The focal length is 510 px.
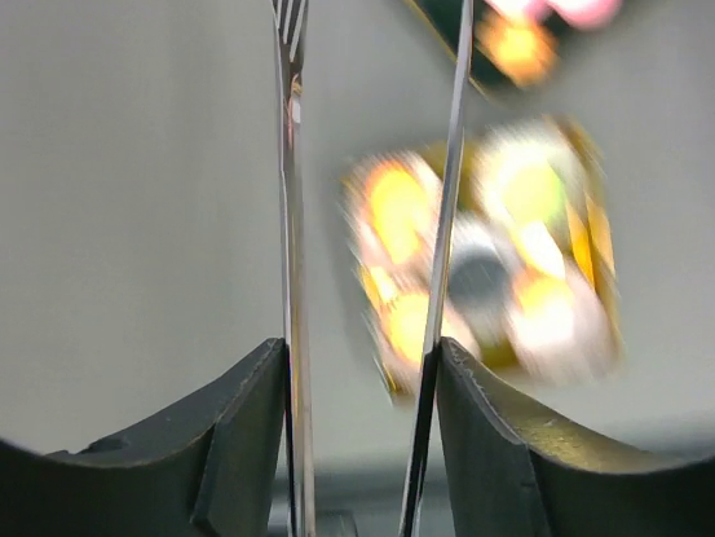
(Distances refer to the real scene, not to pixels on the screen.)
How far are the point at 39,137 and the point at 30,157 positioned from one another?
0.057 feet

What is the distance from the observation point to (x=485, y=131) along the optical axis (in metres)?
0.389

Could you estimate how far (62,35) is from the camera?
1.280 ft

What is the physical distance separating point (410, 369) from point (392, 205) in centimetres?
12.5

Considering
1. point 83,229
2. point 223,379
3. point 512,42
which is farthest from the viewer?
point 83,229

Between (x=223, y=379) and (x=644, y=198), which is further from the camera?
(x=644, y=198)

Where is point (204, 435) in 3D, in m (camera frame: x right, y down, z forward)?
(-0.024, 0.026, 0.078)

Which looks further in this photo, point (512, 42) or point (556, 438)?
point (512, 42)

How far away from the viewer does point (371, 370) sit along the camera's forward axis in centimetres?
41.1

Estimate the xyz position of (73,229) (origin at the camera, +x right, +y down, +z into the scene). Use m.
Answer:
(-0.229, -0.031, 0.405)

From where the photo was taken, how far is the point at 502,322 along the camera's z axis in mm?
375

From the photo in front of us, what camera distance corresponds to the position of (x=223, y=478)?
0.266 feet

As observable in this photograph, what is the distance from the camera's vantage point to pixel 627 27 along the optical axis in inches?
14.85

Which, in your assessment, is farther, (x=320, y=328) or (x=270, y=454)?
(x=320, y=328)

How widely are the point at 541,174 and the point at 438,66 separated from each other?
0.365 feet

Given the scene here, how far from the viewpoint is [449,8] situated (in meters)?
0.377

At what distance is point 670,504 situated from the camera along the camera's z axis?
0.040 m

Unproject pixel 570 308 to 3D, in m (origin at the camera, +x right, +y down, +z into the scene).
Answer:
(0.160, 0.030, 0.378)

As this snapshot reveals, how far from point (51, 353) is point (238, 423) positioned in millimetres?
404

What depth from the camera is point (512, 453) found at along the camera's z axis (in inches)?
2.83

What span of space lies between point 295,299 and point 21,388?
0.248 metres

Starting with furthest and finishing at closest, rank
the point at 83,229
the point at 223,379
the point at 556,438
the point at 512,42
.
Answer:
the point at 83,229 > the point at 512,42 > the point at 223,379 > the point at 556,438

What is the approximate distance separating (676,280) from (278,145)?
33.1 centimetres
